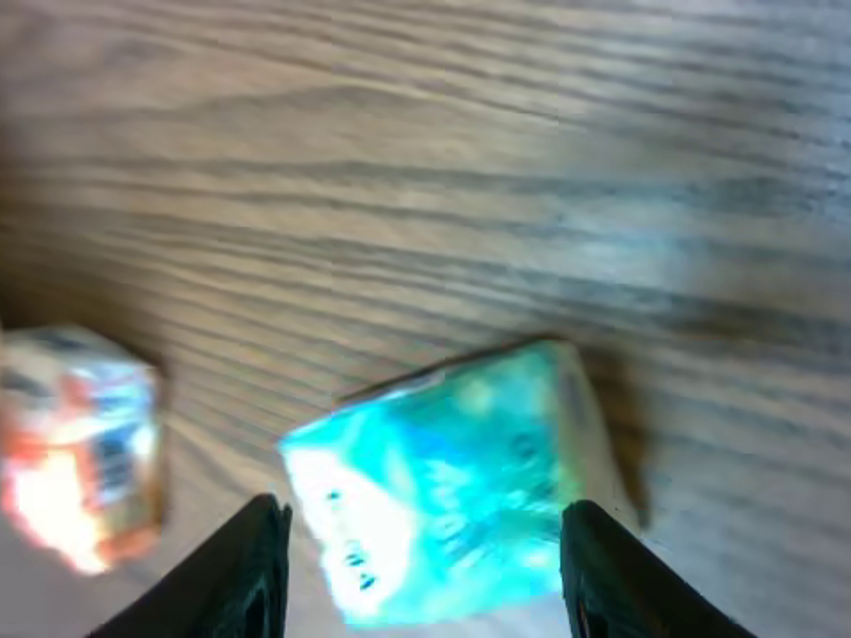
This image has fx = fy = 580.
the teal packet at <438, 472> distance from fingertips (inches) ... 1.0
